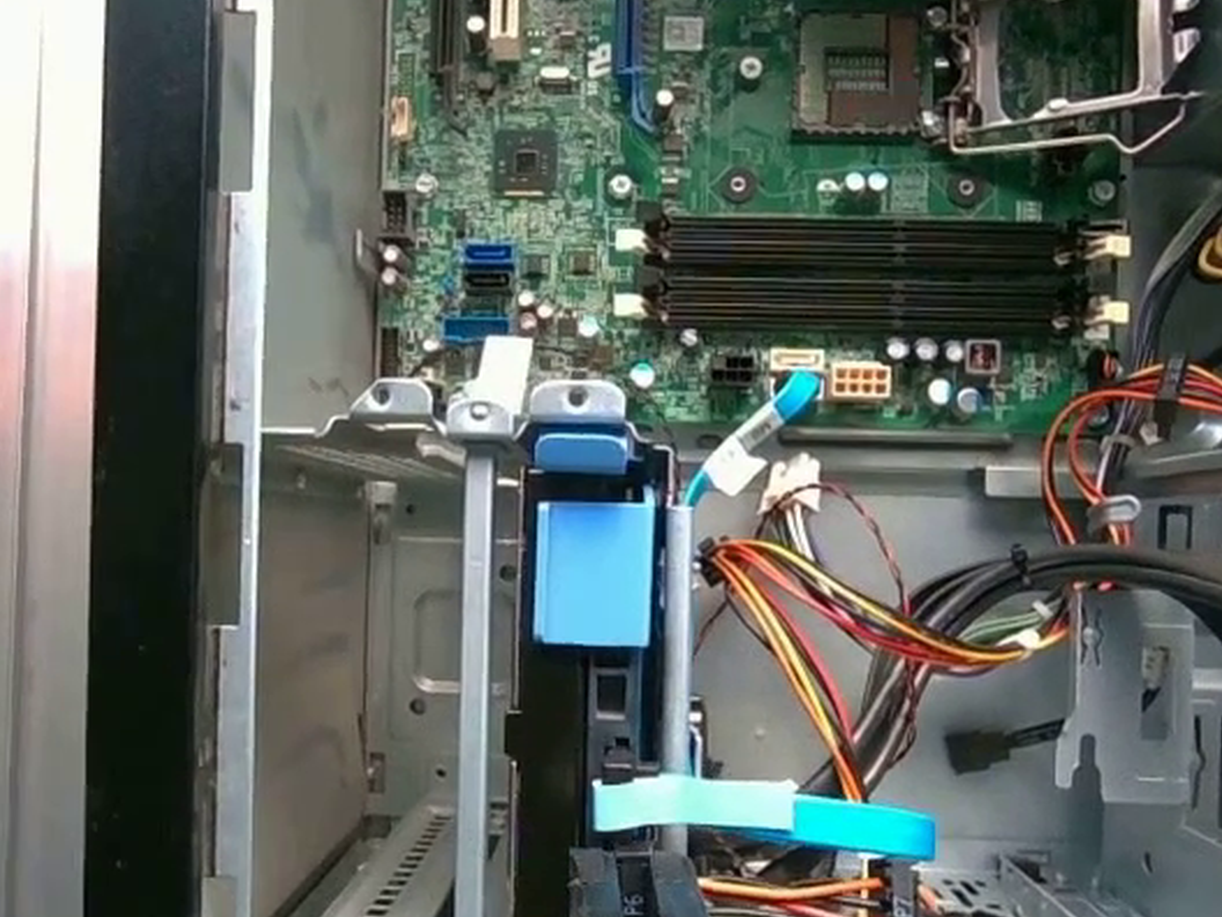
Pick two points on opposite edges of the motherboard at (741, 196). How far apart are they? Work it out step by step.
Physical size ~ 24.1 cm
Edge pixels: (386, 190), (1122, 204)
Size in pixels = sqrt((1122 - 386)**2 + (204 - 190)**2) = 736 px
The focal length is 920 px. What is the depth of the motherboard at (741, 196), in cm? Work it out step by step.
Distance = focal length * physical size / size in pixels = 920 * 24.1 / 736 = 30.1 cm
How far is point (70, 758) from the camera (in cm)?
33.7
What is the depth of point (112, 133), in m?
0.15
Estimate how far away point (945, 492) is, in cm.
31.1
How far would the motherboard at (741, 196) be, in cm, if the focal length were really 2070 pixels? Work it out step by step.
Distance = focal length * physical size / size in pixels = 2070 * 24.1 / 736 = 67.8 cm
